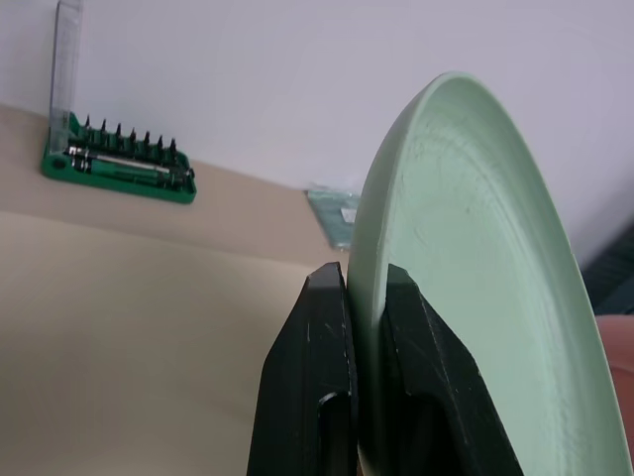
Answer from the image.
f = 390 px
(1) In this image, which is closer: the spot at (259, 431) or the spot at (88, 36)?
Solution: the spot at (259, 431)
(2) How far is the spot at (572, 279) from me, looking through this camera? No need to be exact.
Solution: 0.22 metres
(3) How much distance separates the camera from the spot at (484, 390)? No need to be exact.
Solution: 0.06 metres
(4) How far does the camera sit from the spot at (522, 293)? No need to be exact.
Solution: 0.20 metres
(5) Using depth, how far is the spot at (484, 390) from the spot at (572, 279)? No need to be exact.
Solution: 0.19 metres
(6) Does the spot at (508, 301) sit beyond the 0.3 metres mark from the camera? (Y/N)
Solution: N
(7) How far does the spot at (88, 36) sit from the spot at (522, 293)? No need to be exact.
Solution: 0.48 metres
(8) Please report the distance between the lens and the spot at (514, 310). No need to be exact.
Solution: 0.20 metres
